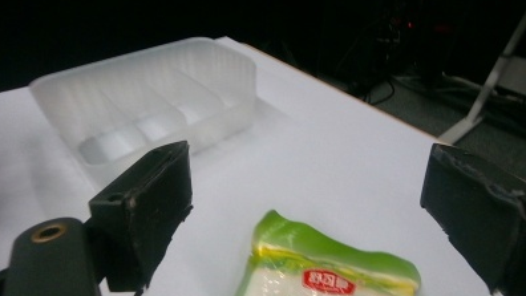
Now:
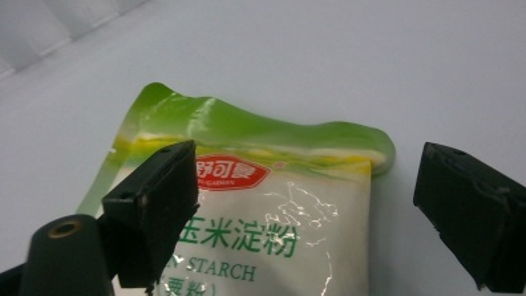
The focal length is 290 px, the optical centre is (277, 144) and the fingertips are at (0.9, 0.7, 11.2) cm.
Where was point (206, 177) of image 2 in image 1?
[319, 283]
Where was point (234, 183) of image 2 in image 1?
[338, 291]
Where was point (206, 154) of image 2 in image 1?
[315, 268]
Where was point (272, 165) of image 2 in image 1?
[356, 281]
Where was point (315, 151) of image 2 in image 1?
[377, 274]
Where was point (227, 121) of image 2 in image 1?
[318, 242]
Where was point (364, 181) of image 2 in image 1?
out of view
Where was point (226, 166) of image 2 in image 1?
[331, 278]
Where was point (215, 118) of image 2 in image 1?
[310, 239]
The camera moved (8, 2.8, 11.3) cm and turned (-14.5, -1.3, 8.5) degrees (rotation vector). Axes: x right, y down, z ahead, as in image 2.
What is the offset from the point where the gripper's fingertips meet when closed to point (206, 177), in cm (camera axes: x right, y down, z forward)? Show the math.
In image 1: (319, 283)
Lens distortion: small
Corrected for the turn = (319, 283) rotated by (14.5, 1.3, -8.5) degrees = (336, 194)
Disparity in x = 336 − 206 = 130 px
Pixels from centre = 336 − 277 = 59 px
Depth = (focal length × move right − pixels from centre × move ahead) ÷ disparity = (290 × 8 − 59 × 11.3) ÷ 130 = (2320 − 666.7) ÷ 130 = 1653.3 ÷ 130 = 12.7 cm
Right of the camera = (x − centre x) × depth ÷ focal length = (206 − 277) × 12.7 ÷ 290 = -3.1 cm
Down from the camera = (y − centre y) × depth ÷ focal length = (177 − 144) × 12.7 ÷ 290 = 1.4 cm
From the fingertips = (right, down, depth) − fingertips = (-3.1, 1.4, 12.7) − (0.9, 0.7, 11.2) = (-4.0, 0.7, 1.5) cm
Between the fingers? maybe
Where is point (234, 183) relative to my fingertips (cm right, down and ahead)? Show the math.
In image 1: (338, 291)
Lens distortion: small
Corrected for the turn = (338, 291) rotated by (14.5, 1.3, -8.5) degrees = (354, 199)
Disparity in x = 354 − 234 = 120 px
Pixels from centre = 354 − 277 = 77 px
Depth = (focal length × move right − pixels from centre × move ahead) ÷ disparity = (290 × 8 − 77 × 11.3) ÷ 120 = (2320 − 870.1) ÷ 120 = 1449.9 ÷ 120 = 12.1 cm
Right of the camera = (x − centre x) × depth ÷ focal length = (234 − 277) × 12.1 ÷ 290 = -1.8 cm
Down from the camera = (y − centre y) × depth ÷ focal length = (183 − 144) × 12.1 ÷ 290 = 1.6 cm
From the fingertips = (right, down, depth) − fingertips = (-1.8, 1.6, 12.1) − (0.9, 0.7, 11.2) = (-2.7, 0.9, 0.9) cm
Between the fingers? maybe
